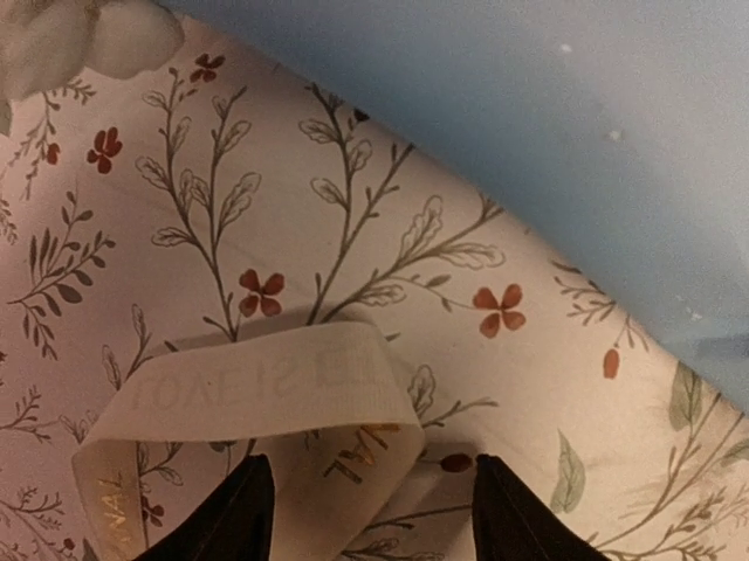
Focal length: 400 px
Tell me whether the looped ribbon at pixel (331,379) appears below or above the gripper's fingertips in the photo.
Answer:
Above.
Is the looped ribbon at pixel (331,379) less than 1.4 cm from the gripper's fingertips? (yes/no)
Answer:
No.
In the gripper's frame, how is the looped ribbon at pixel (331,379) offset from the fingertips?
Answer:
Left: 1.0 cm, then up: 2.4 cm, then forward: 1.1 cm.
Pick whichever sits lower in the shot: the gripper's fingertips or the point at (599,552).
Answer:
The point at (599,552).
